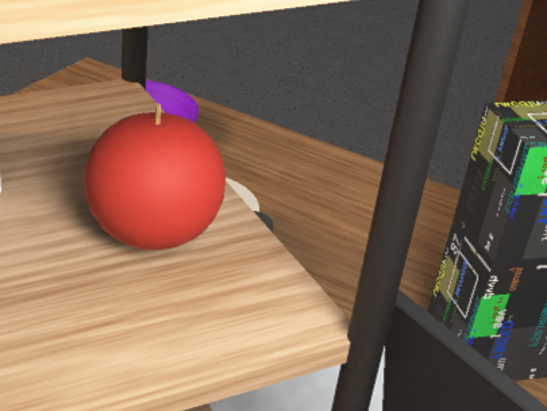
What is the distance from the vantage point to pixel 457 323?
674 mm

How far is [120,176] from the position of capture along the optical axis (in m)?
0.422

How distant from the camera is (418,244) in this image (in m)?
0.847

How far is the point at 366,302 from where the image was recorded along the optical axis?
403 mm

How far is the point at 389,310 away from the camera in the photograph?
406 millimetres

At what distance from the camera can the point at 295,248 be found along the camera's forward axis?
819 millimetres

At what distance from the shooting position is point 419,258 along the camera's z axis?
0.827 meters

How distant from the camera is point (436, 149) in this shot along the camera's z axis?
2.885 meters
